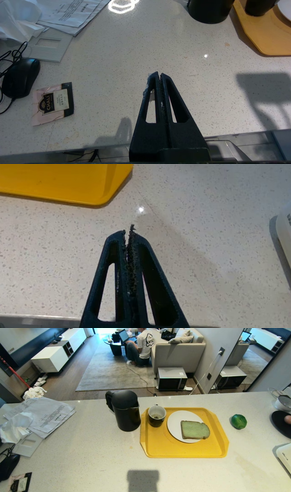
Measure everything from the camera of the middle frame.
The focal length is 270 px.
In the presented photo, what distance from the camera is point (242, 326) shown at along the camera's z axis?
1.205 feet

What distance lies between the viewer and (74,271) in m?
0.34

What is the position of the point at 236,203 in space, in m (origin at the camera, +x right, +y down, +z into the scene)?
(0.143, -0.068, 0.470)

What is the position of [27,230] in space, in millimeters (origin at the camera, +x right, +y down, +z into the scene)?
(-161, -22, 353)

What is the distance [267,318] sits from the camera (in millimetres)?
382

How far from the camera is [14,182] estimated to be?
15.10 inches

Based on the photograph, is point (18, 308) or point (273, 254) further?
point (273, 254)

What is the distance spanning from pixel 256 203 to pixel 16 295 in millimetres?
395

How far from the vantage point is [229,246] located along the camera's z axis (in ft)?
1.39

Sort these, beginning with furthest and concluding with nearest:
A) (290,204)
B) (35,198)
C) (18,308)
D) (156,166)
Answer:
1. (156,166)
2. (290,204)
3. (35,198)
4. (18,308)

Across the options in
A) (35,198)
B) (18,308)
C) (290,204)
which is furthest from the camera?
(290,204)

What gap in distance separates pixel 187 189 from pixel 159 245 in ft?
0.40

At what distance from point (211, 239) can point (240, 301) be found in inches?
3.80

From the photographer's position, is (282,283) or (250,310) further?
(282,283)

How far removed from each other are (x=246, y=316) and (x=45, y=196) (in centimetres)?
31.6

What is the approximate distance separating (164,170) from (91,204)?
14.9 cm

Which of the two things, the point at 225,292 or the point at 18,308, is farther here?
the point at 225,292

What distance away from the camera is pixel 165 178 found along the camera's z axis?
0.46 meters

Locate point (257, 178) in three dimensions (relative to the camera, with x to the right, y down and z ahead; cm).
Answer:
(18.8, -11.6, 50.9)

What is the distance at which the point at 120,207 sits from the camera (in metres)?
0.41

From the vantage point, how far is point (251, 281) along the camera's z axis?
40.4cm

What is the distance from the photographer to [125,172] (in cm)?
40.9

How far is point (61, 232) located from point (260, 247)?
294 millimetres
